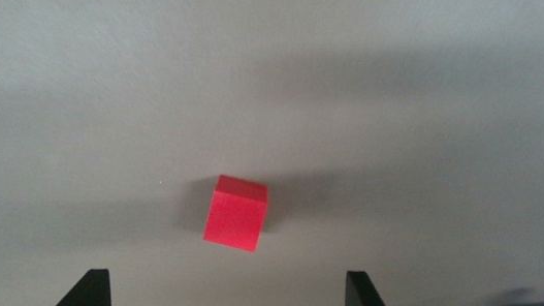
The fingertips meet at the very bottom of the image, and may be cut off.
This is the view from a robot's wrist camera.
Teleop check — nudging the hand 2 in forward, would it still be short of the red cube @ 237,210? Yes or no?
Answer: Yes.
